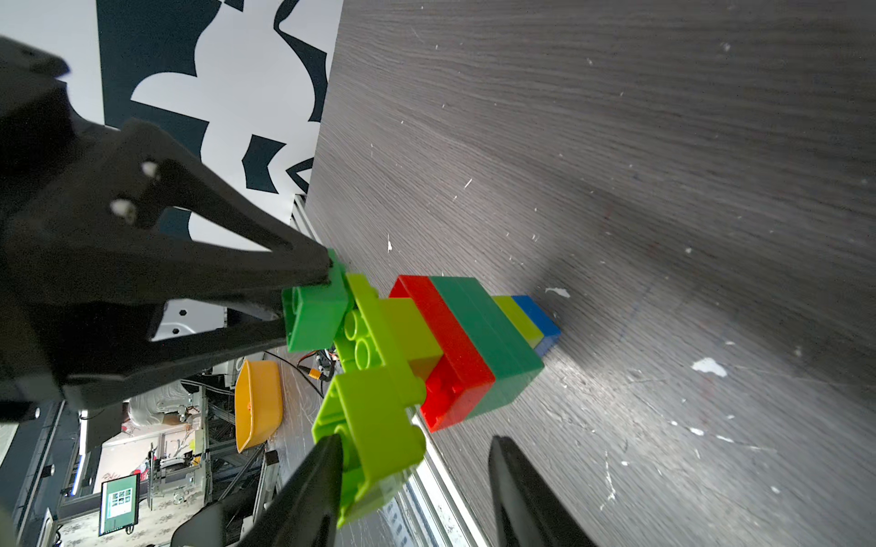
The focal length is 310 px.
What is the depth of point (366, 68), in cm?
41.4
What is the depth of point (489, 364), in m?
0.134
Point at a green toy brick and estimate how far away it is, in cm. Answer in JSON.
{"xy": [372, 394], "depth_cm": 9.7}
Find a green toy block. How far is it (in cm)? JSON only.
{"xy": [317, 306], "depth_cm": 12.2}
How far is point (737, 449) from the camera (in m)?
0.128
